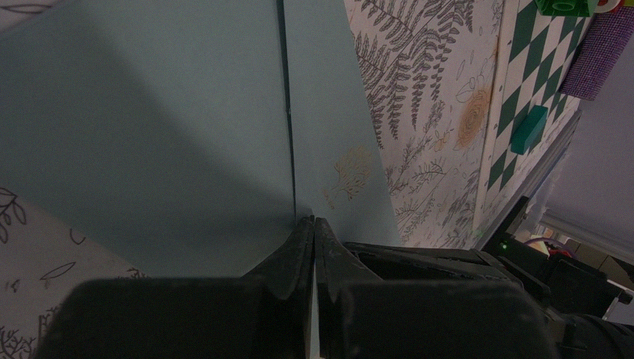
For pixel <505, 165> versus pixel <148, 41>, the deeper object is pixel <505, 165>.
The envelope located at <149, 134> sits 8.8 centimetres from the camera.
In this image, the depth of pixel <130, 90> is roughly 8.1 centimetres.
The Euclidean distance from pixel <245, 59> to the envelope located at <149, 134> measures 3.6 centimetres.
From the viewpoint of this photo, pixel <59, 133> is 7.5 centimetres away.
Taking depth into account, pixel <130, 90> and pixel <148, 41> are 1.3 centimetres apart.
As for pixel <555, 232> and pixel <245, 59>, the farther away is pixel <555, 232>.
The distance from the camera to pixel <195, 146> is 9.9 centimetres.
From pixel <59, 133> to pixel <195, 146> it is 3.3 centimetres.
